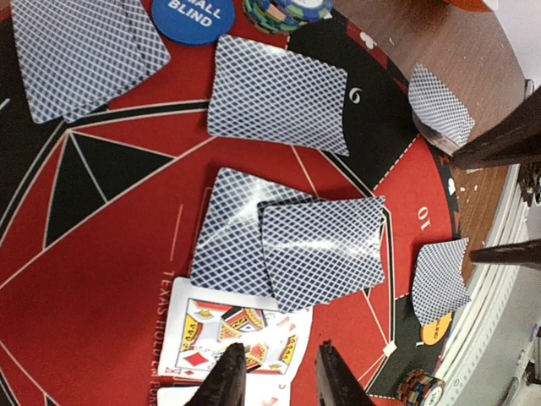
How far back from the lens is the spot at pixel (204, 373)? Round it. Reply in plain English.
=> The camera sees the spot at pixel (204, 373) at a depth of 5in.
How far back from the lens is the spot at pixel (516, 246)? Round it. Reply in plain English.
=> The camera sees the spot at pixel (516, 246) at a depth of 4in.
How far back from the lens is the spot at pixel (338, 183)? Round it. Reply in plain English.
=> The camera sees the spot at pixel (338, 183) at a depth of 7in.
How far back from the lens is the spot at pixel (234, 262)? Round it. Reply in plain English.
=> The camera sees the spot at pixel (234, 262) at a depth of 6in.
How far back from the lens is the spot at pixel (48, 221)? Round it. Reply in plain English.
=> The camera sees the spot at pixel (48, 221) at a depth of 4in.
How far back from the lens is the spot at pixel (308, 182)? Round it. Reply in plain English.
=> The camera sees the spot at pixel (308, 182) at a depth of 6in.
